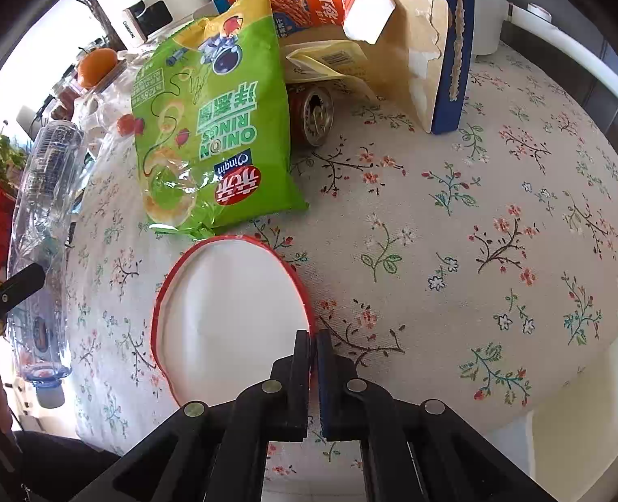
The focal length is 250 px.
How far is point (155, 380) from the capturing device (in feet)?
0.474

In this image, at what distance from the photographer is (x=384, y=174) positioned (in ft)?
0.511

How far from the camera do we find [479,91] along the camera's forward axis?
169 mm

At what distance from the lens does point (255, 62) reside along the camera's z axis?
0.377 ft

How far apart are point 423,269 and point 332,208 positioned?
0.220 ft

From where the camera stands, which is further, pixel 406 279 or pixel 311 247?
pixel 311 247

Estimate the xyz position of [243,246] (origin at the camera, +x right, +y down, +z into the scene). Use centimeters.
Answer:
(-3.9, -0.3, 14.7)

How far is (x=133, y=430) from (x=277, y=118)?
0.263m

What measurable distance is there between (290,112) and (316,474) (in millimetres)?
220

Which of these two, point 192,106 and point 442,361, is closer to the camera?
point 442,361

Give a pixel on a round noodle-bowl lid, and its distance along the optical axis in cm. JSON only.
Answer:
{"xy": [230, 313], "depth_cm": 14.3}

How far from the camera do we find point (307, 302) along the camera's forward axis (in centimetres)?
12.4

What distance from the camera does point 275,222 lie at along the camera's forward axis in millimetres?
165

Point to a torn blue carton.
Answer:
(433,57)

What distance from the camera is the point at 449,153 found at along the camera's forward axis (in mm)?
150

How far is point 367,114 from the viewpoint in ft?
0.596

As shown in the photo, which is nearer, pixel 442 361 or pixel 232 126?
pixel 442 361

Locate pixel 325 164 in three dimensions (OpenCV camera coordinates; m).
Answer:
(0.012, -0.063, 0.172)

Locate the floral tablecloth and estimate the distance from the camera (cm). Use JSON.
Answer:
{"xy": [494, 215], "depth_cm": 12.5}

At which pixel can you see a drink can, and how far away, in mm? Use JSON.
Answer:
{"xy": [318, 114], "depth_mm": 164}

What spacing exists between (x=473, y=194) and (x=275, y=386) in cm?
15.7
